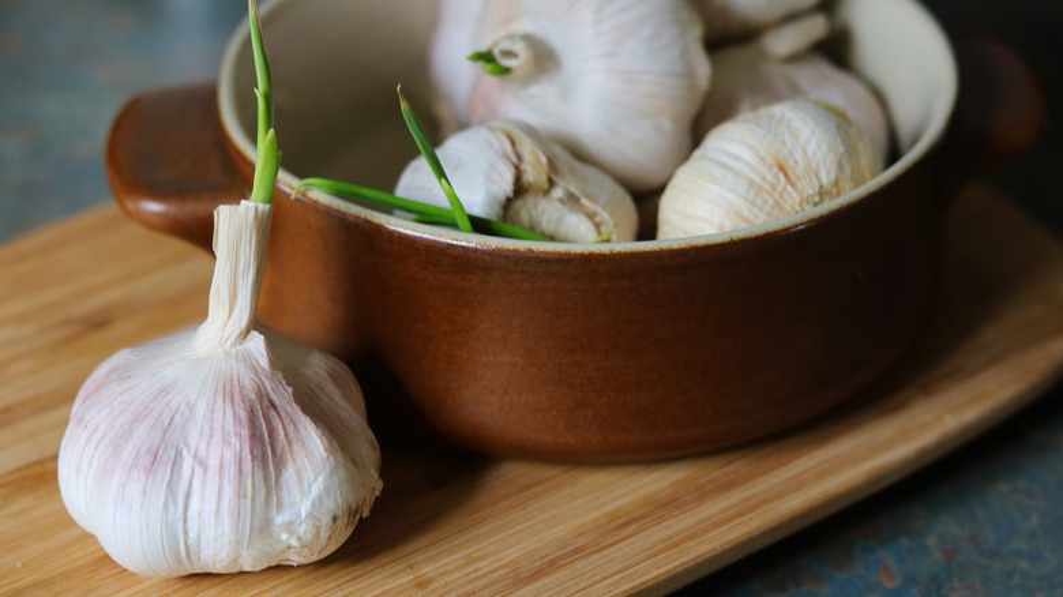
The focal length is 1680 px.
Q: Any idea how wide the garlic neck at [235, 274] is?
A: about 0.9 centimetres
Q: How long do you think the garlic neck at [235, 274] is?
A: about 2.8 centimetres
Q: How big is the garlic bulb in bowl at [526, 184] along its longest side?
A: about 4.4 centimetres
